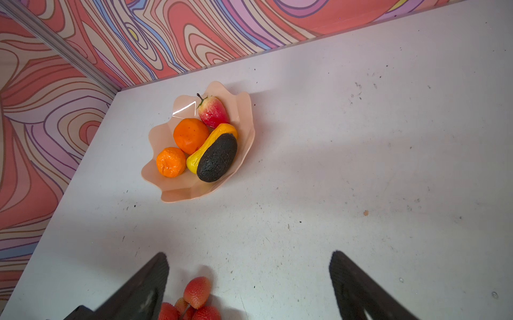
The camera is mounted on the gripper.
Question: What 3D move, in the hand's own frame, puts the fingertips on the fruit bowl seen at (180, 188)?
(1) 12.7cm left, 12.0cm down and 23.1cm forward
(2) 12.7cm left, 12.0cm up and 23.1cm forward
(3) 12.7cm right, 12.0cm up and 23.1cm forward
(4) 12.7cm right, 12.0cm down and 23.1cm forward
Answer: (1)

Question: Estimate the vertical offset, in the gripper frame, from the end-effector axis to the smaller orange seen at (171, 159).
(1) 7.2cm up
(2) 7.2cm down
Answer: (2)

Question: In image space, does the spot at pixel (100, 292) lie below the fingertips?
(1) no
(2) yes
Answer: (2)

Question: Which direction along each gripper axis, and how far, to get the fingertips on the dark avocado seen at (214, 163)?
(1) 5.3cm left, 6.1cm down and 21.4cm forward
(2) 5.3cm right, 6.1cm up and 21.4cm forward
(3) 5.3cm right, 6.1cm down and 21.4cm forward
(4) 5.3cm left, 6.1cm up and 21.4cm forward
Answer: (1)

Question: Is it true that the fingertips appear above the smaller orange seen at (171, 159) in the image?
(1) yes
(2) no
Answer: (2)

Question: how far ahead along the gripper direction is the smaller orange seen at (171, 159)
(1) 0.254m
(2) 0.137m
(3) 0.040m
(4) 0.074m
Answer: (1)

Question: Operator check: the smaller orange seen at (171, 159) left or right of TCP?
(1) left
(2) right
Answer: (1)

